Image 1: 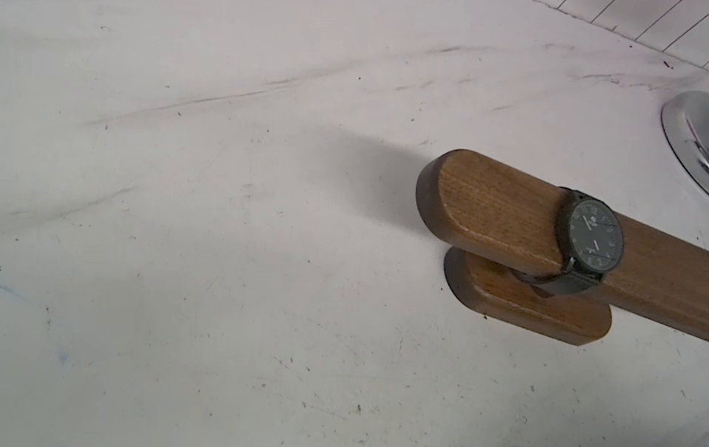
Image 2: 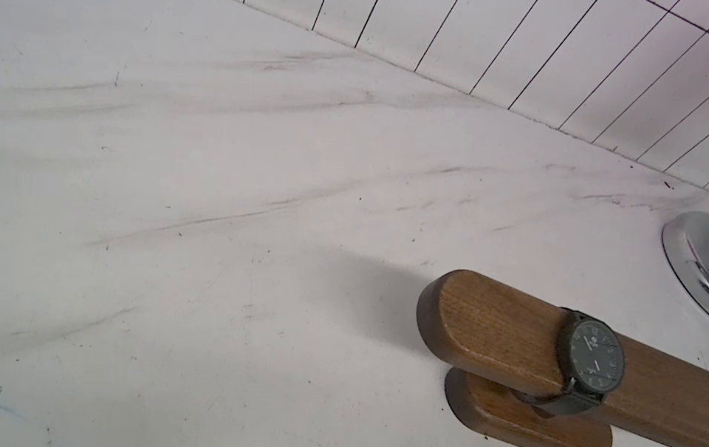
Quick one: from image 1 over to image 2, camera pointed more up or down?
Up.

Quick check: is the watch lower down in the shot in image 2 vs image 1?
Yes.

